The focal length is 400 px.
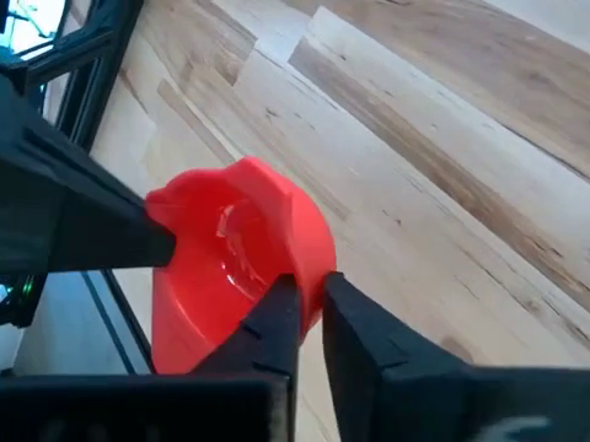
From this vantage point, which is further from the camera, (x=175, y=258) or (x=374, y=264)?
(x=374, y=264)

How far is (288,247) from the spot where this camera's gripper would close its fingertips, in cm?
1.6

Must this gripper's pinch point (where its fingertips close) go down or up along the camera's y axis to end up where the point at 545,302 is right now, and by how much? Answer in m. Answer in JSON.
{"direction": "down", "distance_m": 0.021}

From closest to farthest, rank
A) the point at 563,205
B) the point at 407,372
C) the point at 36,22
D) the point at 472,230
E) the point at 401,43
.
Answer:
the point at 407,372
the point at 563,205
the point at 472,230
the point at 401,43
the point at 36,22

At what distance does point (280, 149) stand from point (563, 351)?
211mm

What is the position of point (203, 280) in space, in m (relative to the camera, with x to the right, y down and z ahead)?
(-0.032, 0.020, 0.135)

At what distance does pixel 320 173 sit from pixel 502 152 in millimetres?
114

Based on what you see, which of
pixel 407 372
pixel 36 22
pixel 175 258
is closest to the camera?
pixel 407 372

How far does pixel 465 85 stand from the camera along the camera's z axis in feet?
0.731

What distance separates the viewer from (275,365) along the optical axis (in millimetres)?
60

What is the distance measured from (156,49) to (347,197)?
274 mm

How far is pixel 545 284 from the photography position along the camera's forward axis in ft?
0.662

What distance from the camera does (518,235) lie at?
209 mm

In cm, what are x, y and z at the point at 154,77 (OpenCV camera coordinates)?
(-14.7, -14.9, 40.7)

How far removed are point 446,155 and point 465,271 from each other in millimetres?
66

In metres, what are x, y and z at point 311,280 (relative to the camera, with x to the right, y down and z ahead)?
(0.004, 0.015, 0.100)

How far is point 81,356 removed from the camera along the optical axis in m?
2.333

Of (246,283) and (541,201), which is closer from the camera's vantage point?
(246,283)

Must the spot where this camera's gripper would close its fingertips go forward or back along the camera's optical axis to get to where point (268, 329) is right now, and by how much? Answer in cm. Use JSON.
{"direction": "back", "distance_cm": 3.8}

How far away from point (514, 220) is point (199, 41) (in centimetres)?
29.9

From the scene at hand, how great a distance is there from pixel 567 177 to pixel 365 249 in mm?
113

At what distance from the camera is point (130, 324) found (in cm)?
44.5

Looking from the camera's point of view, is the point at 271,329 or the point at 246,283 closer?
the point at 271,329

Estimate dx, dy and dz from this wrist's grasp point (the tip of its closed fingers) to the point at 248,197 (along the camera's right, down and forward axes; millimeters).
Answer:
(-17, -26, 8)

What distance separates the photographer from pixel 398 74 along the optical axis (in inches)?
9.67

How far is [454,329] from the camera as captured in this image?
0.229 meters

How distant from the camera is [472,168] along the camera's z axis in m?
0.222
